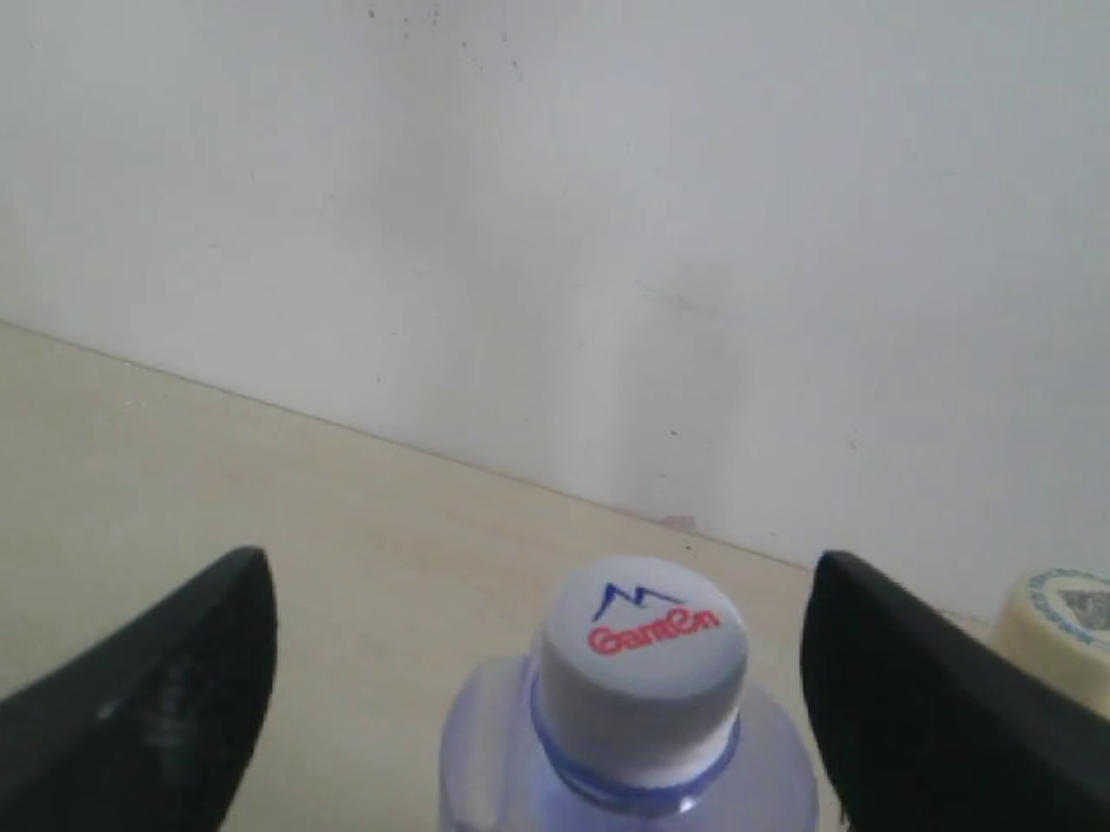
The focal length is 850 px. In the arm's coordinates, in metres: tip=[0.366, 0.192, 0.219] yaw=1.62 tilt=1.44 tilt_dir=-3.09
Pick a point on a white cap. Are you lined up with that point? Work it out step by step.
White cap: at (642, 640)
Going straight down, the gripper lands at: (542, 703)
Error right in the image ≈ 0.015 m
Error up in the image ≈ 0.006 m
Image right, in the arm's axes = (cos(yaw), sin(yaw)) = (cos(1.62), sin(1.62)) = (-0.049, 0.999)
Image up, in the arm's axes = (-sin(yaw), cos(yaw)) = (-0.999, -0.049)
Move = error right × image right + error up × image up = 0.015 × (-0.049, 0.999) + 0.006 × (-0.999, -0.049) = (-0.007, 0.015) m
New position = tip + move = (0.366, 0.192) + (-0.007, 0.015) = (0.359, 0.207) m
Distance to move = √((-0.007)² + 0.015²) = 0.017 m
Lined up (within 0.02 m)? 0.017 < 0.02, so yes
